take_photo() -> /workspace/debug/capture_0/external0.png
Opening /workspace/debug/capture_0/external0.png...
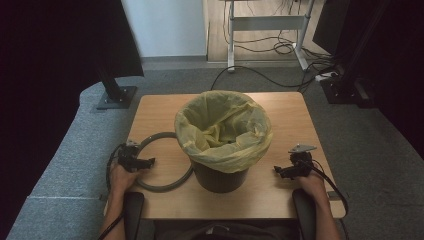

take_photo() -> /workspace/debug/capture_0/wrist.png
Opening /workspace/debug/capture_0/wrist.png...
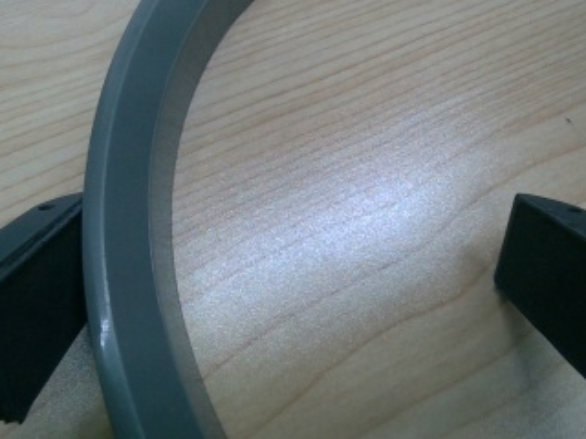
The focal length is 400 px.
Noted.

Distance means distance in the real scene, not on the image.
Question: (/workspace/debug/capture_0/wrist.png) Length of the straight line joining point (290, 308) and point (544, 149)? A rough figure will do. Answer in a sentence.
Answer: As the crow flies, point (290, 308) to point (544, 149) is 85 mm.

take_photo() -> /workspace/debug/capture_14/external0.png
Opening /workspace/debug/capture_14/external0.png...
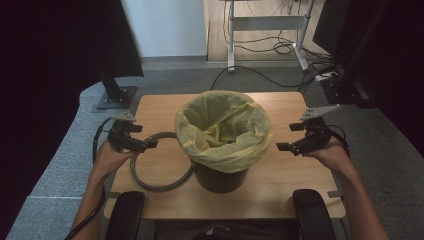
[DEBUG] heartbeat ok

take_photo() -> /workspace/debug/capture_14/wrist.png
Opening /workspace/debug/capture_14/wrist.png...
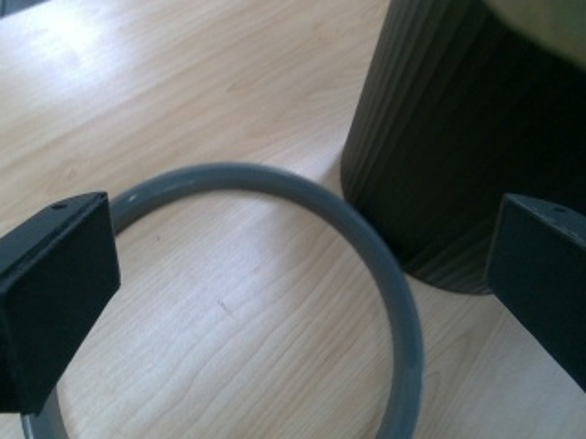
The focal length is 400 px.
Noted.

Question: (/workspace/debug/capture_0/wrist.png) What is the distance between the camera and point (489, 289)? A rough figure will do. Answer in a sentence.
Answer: Along the camera's viewing axis, point (489, 289) is 98 mm out.

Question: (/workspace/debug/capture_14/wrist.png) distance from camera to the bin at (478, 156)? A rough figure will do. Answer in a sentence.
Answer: The picture puts the bin at (478, 156) at a depth of 190 mm.

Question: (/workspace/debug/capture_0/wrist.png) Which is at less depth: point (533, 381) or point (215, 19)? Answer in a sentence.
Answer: Depth-wise, of point (533, 381) and point (215, 19), the nearer is point (533, 381).

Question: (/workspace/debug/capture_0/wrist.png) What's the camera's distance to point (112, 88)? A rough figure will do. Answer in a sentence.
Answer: Point (112, 88) lies at roughly 85 mm from the camera.

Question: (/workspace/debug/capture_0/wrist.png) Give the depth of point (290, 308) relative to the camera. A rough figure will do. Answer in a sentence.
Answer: The picture puts point (290, 308) at a depth of 94 mm.

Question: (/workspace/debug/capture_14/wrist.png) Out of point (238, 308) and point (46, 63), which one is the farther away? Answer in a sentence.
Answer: Ranking point (238, 308) and point (46, 63) by depth, the farther comes out as point (46, 63).

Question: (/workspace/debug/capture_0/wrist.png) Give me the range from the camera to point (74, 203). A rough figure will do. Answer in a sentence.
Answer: The z-distance from the camera to point (74, 203) is 75 mm.

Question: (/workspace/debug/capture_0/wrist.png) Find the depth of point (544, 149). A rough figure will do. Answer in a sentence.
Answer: Looking through the camera, point (544, 149) is about 113 mm away.

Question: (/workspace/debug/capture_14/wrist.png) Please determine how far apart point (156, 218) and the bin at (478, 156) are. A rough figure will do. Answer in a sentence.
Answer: distance from point (156, 218) to the bin at (478, 156) is roughly 225 mm

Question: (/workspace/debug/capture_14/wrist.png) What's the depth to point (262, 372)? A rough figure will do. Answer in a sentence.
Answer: Point (262, 372) is at a depth of 262 mm.

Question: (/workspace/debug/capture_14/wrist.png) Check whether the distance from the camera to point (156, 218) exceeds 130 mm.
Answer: Yes.

